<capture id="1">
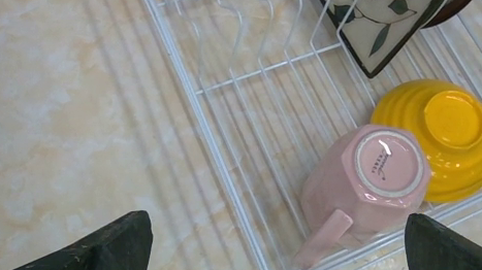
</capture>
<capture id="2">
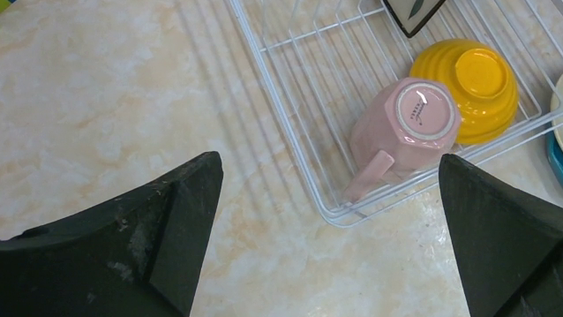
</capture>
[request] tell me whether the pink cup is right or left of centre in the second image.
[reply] right
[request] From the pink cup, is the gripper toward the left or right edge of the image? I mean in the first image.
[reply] left
